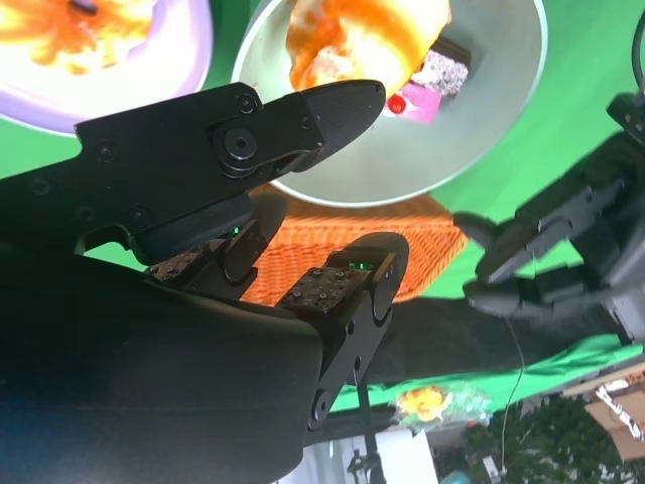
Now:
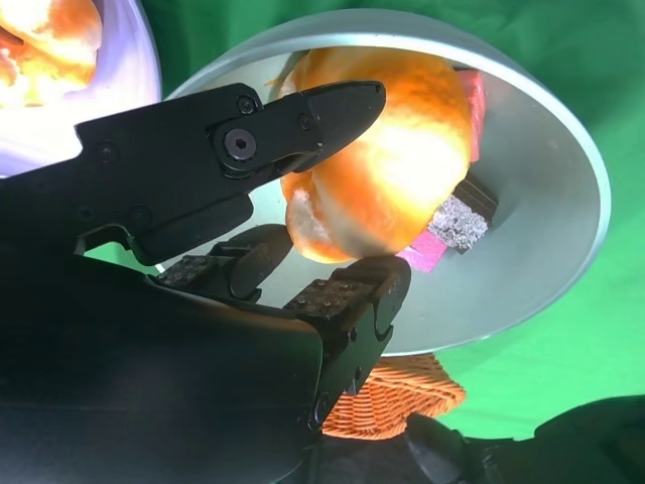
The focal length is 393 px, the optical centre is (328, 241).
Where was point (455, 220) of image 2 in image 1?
[443, 73]
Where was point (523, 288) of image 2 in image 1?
[502, 110]
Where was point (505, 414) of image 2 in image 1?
hidden
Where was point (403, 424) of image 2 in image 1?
[431, 273]
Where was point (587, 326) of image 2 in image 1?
[555, 156]
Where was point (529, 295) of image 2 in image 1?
[507, 113]
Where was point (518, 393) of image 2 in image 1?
hidden
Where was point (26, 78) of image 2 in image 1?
[103, 42]
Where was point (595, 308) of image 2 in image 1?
[558, 138]
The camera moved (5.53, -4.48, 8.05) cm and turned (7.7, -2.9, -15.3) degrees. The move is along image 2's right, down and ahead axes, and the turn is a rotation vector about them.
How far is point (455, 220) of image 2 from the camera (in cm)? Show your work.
Match in image 1: (443, 73)
Lens distortion: small
Without the rotation = (443, 73) rotated by (-7.7, 2.9, 15.3) degrees = (492, 167)
Parallax in y = 167 − 220 = -53 px
Pixels from centre = 167 − 241 = -74 px
Depth = (focal length × move down − pixels from centre × move ahead) / parallax = (393 × (-4.48) − (-74) × 8.05) / (-53) = (-1760.64 − (-595.7)) / (-53) = -1164.94 / (-53) = 22.0 cm
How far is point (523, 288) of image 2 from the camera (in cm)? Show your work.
Match in image 1: (502, 110)
Lens distortion: small
Without the rotation = (502, 110) rotated by (-7.7, 2.9, 15.3) degrees = (543, 216)
Parallax in y = 216 − 288 = -72 px
Pixels from centre = 216 − 241 = -25 px
Depth = (focal length × move down − pixels from centre × move ahead) / parallax = (393 × (-4.48) − (-25) × 8.05) / (-72) = (-1760.64 − (-201.25)) / (-72) = -1559.39 / (-72) = 21.7 cm
